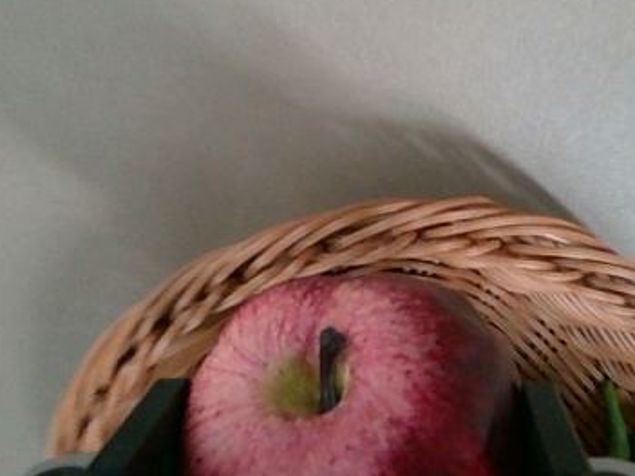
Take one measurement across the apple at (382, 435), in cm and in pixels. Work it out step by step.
Actual size ~ 6.5 cm
Opposite edges: (185, 435), (512, 435)
Apparent size = 512 - 185 = 327 px
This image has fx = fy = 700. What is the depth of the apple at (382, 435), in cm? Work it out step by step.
Distance from the camera = focal length * actual size / apparent size = 700 * 6.5 / 327 = 13.9 cm
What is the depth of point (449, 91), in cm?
26.2
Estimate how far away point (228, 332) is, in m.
0.153
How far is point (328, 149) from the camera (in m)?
0.263
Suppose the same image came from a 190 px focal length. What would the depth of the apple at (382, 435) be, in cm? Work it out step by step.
Distance from the camera = focal length * actual size / apparent size = 190 * 6.5 / 327 = 3.8 cm
